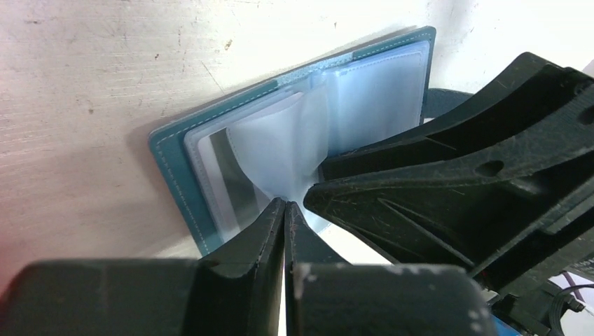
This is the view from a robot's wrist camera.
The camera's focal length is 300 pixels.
### Tell me the distance from the viewpoint to pixel column 240, row 246. (Unit: centimetres) Roughly is fine. Answer in JSON.
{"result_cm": 9}

### Measure the straight-line distance from pixel column 363, row 87 to pixel column 339, row 73. (Unit: centimetres) Roughly is fine. Answer in JSON.
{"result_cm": 2}

### distance from camera to pixel column 363, row 87? (Unit: centimetres) Roughly is fine. Answer in JSON.
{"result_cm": 16}

